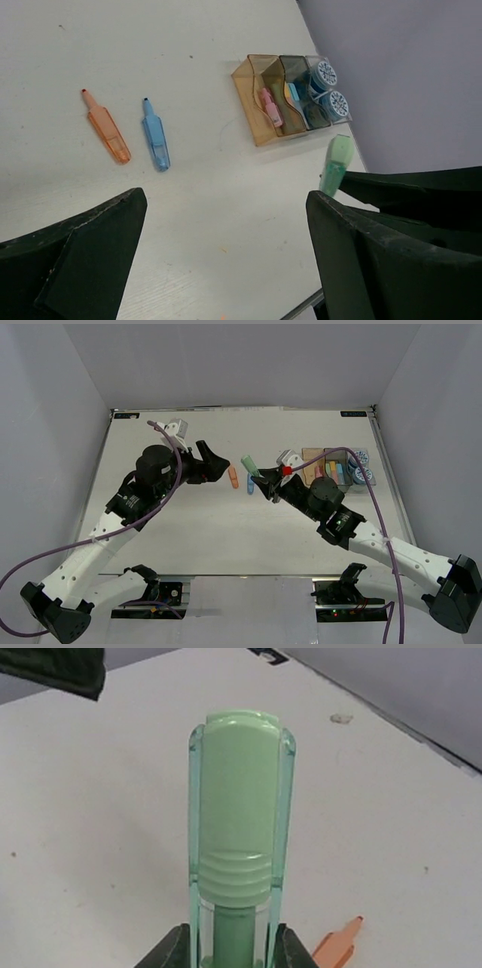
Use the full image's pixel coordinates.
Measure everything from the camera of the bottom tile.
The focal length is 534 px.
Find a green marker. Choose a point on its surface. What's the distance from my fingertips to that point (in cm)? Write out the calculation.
Where the fingertips would meet: at (232, 941), depth ≈ 14.9 cm
Green marker: at (240, 819), depth ≈ 13.0 cm
Ahead = object depth − fingertip depth = 13.0 − 14.9 = -1.9 cm
Right of the fingertips ≈ 0.2 cm
Down from the fingertips ≈ -3.2 cm
Straight-line distance = √(ahead² + right² + down²) = √((-1.9)² + 0.2² + (-3.2)²) = 3.7 cm
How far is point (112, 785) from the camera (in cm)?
58.4
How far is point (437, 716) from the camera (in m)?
0.694
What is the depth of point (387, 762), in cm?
64.9
